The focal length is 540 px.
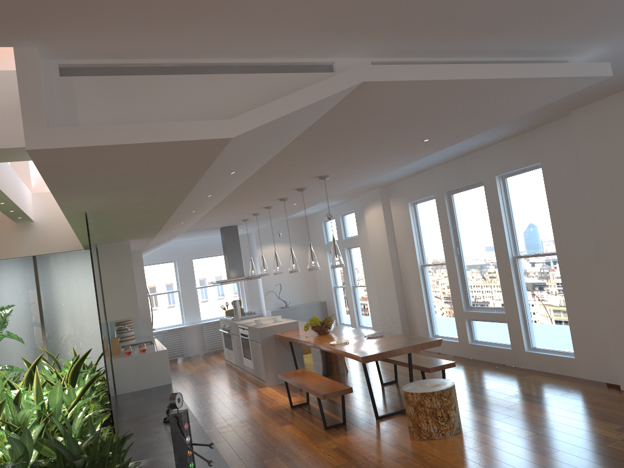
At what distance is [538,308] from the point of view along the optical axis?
6.26m

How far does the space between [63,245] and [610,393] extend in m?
6.61

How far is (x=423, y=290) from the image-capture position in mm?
8409

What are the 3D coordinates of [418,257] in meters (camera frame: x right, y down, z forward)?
(1.67, 0.37, 8.44)

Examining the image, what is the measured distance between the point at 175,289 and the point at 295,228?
306 centimetres

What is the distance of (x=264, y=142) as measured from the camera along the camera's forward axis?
10.8 feet

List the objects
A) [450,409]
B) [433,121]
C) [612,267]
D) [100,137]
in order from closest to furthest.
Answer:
1. [100,137]
2. [433,121]
3. [450,409]
4. [612,267]

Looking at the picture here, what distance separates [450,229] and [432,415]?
11.5 ft

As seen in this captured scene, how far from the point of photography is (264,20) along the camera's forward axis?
2.37 meters

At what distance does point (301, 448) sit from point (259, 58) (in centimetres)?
350

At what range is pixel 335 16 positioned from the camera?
7.99 ft

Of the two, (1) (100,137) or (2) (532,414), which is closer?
(1) (100,137)

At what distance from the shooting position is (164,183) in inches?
135

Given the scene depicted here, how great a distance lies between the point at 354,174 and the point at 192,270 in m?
7.13

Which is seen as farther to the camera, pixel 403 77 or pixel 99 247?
pixel 99 247

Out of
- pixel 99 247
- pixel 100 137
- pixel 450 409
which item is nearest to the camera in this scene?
pixel 100 137

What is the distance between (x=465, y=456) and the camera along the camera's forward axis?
410 centimetres

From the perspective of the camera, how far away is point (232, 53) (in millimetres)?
2666

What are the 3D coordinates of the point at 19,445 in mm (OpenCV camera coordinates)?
(-1750, 1268, 3236)

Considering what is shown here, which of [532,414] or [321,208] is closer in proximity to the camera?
[532,414]

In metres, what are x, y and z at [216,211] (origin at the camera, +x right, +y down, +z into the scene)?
(-1.32, -0.31, 7.45)

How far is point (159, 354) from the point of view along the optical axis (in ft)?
22.7

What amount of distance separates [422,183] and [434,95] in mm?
4807
